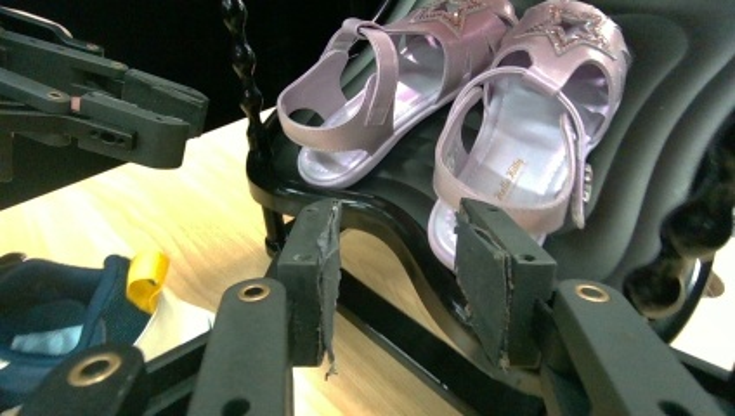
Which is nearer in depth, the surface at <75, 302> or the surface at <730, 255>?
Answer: the surface at <75, 302>
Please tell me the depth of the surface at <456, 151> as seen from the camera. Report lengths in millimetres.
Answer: roughly 192mm
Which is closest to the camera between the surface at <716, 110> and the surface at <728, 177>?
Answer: the surface at <728, 177>
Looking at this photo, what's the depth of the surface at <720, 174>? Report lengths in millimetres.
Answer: roughly 98mm
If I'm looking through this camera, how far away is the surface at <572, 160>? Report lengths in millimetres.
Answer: roughly 150mm
